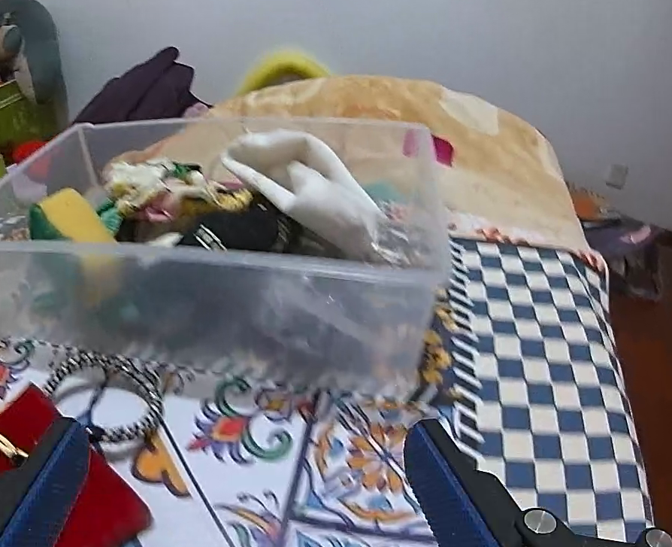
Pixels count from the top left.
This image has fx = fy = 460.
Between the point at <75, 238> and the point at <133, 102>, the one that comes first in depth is the point at <75, 238>.
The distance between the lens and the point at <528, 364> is 224 millimeters.
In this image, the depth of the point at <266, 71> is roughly 1482 millimeters.
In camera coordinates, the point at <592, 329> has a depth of 245 millimeters.
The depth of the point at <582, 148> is 1534 millimeters.
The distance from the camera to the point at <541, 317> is 251 millimeters.
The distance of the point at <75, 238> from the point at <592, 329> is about 286 millimeters.
